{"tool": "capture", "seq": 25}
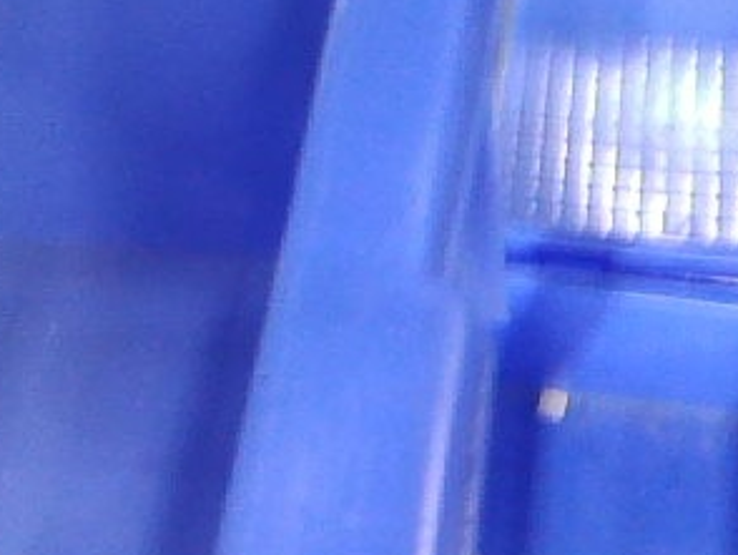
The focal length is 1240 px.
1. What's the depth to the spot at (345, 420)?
approx. 5.0 inches
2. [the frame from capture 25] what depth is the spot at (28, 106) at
approx. 11.9 inches
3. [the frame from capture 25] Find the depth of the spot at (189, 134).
approx. 11.9 inches
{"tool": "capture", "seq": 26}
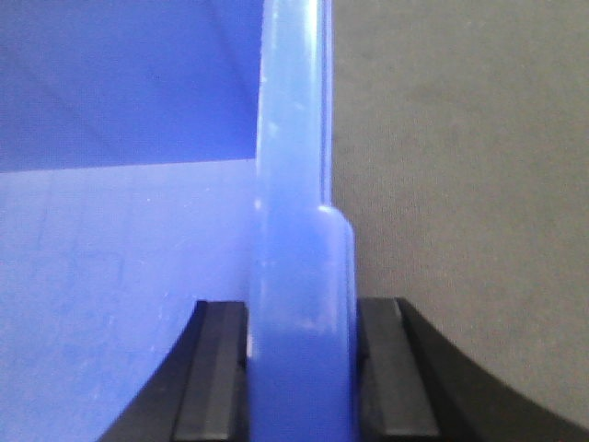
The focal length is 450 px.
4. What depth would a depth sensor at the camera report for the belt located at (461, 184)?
approx. 18.0 inches
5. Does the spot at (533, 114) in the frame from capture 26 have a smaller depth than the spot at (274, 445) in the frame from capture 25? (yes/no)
no
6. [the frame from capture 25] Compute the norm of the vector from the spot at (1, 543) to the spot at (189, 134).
approx. 4.4 inches
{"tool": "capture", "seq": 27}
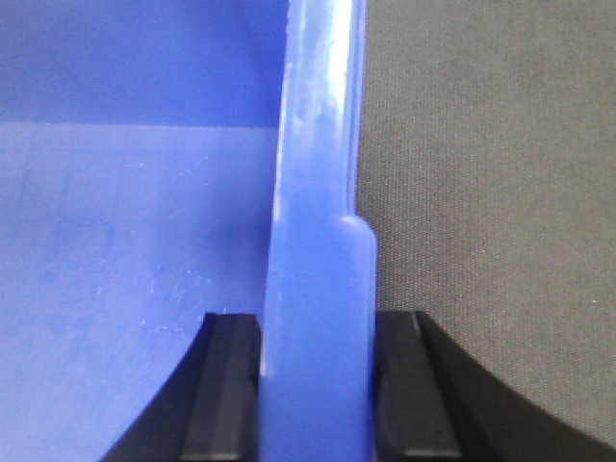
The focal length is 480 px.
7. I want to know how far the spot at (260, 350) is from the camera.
approx. 3.8 inches
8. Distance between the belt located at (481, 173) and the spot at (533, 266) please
approx. 2.7 inches
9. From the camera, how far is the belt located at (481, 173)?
approx. 12.5 inches
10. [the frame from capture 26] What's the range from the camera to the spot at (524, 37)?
approx. 22.0 inches
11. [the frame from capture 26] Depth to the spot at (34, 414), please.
approx. 10.4 inches
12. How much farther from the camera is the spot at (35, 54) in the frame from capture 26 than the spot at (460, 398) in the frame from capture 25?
3.1 inches
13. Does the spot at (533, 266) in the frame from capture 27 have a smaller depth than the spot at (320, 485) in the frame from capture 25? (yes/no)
no
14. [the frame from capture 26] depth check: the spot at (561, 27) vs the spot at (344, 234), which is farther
the spot at (561, 27)
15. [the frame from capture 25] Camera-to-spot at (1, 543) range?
approx. 12.1 inches
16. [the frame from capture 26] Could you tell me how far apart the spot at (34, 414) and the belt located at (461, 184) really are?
approx. 15.7 inches
